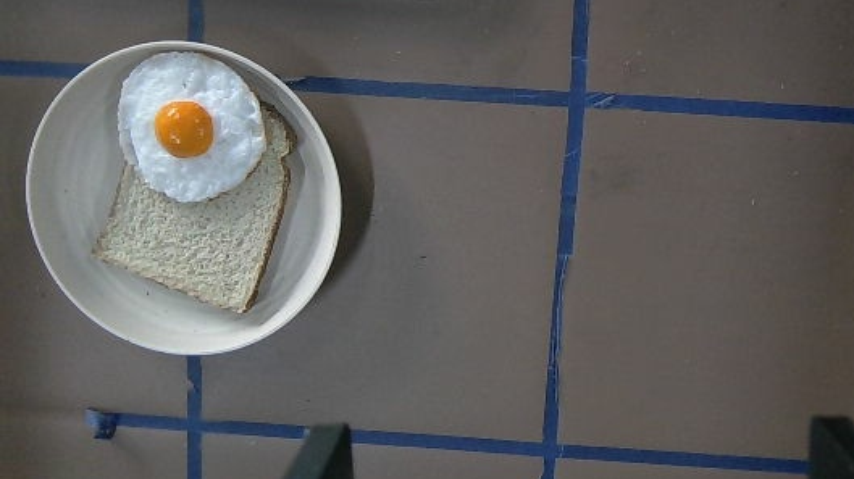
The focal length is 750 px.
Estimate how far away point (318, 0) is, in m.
0.473
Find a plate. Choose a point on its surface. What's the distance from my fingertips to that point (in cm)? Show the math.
Where the fingertips would meet: pixel (575, 436), depth ≈ 16.0 cm
Plate: pixel (73, 173), depth ≈ 47.8 cm
Ahead = object depth - fingertip depth = 47.8 - 16.0 = 31.8 cm
Right of the fingertips ≈ -29.7 cm
Down from the fingertips ≈ -5.3 cm
Distance = sqrt(ahead^2 + right^2 + down^2) = sqrt(31.8^2 + (-29.7)^2 + (-5.3)^2) = 43.8 cm
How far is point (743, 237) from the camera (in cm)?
48.7
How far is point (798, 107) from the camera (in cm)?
47.4
